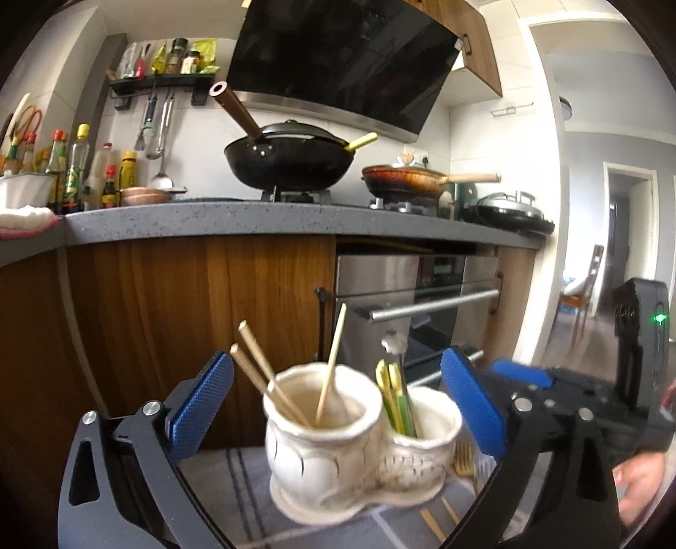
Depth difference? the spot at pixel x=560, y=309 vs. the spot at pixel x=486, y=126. 102.9 centimeters
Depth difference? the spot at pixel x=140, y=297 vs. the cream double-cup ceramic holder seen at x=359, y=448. 15.8 centimeters
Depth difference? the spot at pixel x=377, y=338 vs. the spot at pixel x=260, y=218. 20.0 centimeters
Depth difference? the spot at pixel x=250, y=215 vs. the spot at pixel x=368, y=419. 18.9 centimeters
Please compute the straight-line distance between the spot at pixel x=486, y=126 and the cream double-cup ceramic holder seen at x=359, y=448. 152.3 centimeters
